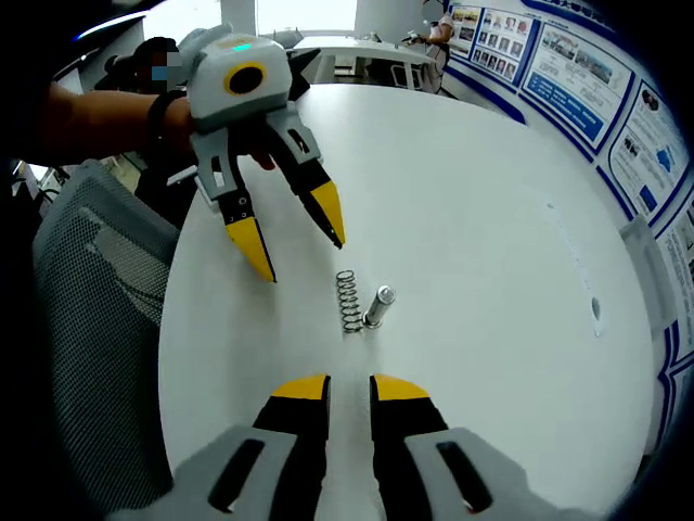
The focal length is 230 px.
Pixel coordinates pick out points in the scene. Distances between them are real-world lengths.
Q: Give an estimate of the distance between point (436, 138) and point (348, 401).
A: 0.422 meters
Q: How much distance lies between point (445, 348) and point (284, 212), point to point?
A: 0.209 meters
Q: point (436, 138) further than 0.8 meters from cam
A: nope
